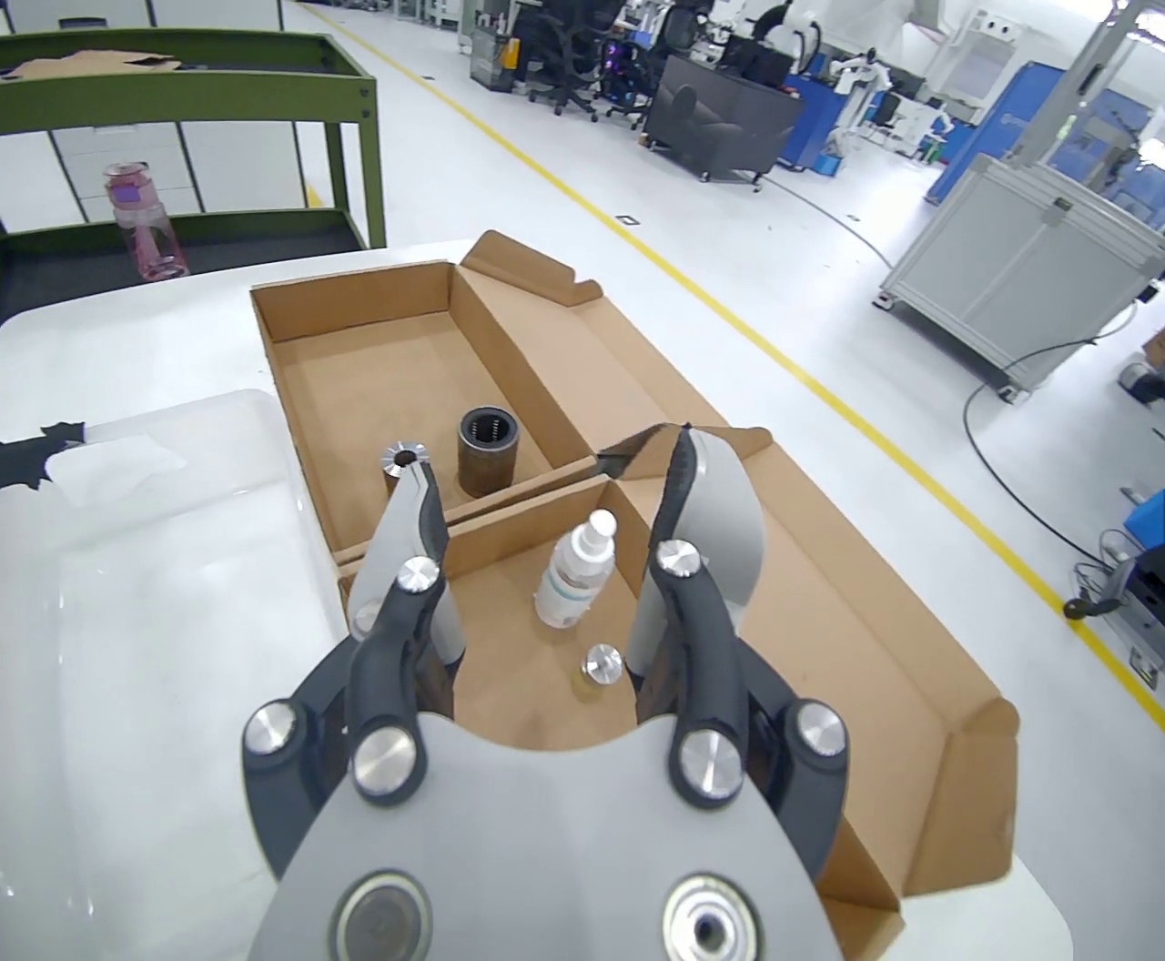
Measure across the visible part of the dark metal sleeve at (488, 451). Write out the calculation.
Actual size ≈ 4.8 cm
Endpoints: (458, 451), (517, 451)
Apparent size = 517 − 458 = 59 px
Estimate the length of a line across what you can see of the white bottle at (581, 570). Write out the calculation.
Actual size ≈ 4.0 cm
Endpoints: (551, 555), (606, 583)
Apparent size = √((606 − 551)² + (583 − 555)²) = 62 px
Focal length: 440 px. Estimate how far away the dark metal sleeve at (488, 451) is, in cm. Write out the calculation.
Depth = focal length × actual size / apparent size = 440 × 4.8 / 59 = 35.8 cm
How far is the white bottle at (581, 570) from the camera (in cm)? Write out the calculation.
Depth = focal length × actual size / apparent size = 440 × 4.0 / 62 = 28.4 cm
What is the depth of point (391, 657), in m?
0.073
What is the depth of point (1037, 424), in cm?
209.0
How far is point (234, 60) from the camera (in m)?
0.682
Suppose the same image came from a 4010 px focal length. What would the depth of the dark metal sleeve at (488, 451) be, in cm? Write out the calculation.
Depth = focal length × actual size / apparent size = 4010 × 4.8 / 59 = 326.2 cm
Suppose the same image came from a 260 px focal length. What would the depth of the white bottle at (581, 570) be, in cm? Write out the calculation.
Depth = focal length × actual size / apparent size = 260 × 4.0 / 62 = 16.8 cm
